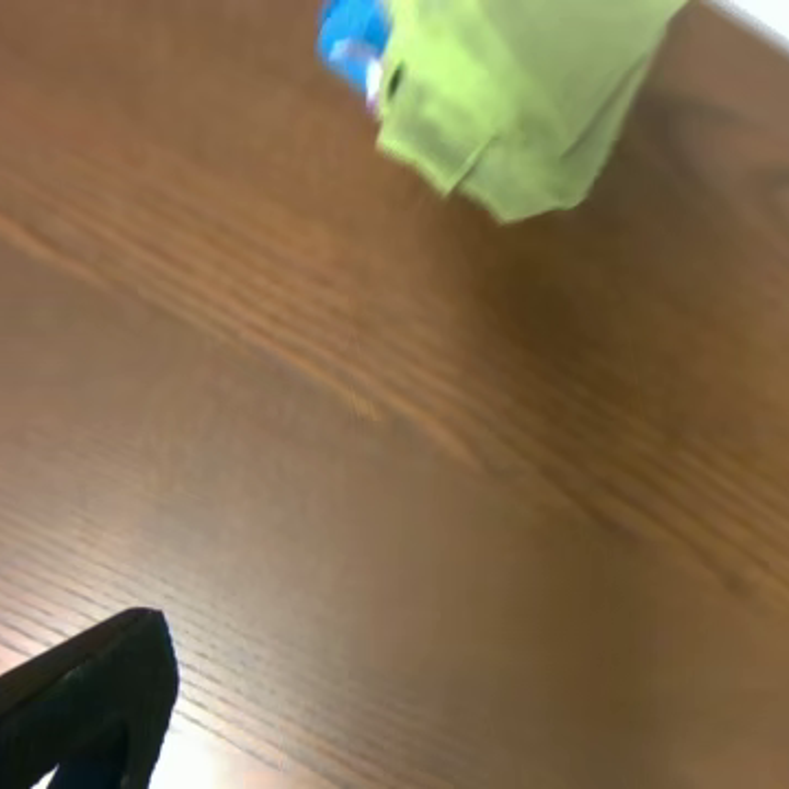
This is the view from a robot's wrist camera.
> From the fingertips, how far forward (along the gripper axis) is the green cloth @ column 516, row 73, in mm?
Around 312 millimeters.
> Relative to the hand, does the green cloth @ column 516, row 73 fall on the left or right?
Right.
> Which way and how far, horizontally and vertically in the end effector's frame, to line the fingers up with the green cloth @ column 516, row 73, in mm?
Right by 11 millimeters / up by 61 millimeters.
